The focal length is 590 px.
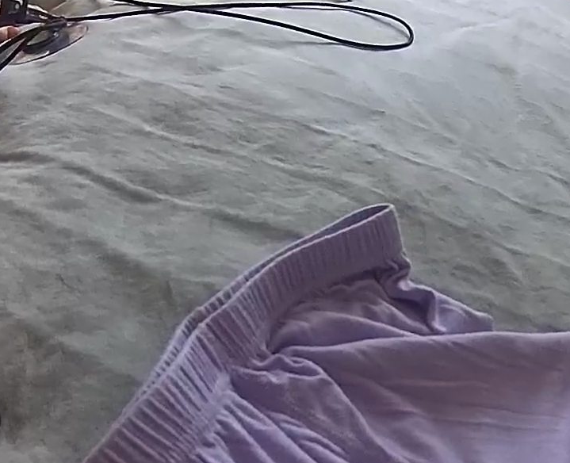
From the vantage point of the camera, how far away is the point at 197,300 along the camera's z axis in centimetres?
25.6

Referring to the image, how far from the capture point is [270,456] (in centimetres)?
18.8

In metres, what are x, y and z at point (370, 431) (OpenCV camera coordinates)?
(0.031, 0.073, 0.206)

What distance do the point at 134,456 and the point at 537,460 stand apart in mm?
153

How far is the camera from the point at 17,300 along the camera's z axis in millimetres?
241

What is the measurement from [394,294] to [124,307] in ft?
0.399

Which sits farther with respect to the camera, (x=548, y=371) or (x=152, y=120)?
(x=152, y=120)

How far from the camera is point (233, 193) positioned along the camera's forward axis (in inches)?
13.05

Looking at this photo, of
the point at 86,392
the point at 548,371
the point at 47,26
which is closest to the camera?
the point at 86,392

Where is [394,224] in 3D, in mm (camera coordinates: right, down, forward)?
(51, -4, 275)

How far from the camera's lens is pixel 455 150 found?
1.378 ft

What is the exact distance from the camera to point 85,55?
455mm

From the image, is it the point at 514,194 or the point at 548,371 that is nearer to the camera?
the point at 548,371

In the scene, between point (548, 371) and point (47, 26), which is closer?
point (548, 371)

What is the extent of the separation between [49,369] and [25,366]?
0.035 ft

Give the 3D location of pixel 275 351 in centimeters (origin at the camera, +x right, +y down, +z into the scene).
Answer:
(-0.4, 4.7, 23.0)

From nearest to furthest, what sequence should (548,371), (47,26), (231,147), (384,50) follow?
(548,371) < (231,147) < (47,26) < (384,50)

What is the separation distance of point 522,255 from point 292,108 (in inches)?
7.53

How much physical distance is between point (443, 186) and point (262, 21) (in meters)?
0.303

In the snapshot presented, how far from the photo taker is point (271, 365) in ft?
0.730

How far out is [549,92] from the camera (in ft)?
1.891

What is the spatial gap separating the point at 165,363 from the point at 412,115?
325mm

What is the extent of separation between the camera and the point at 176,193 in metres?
0.325
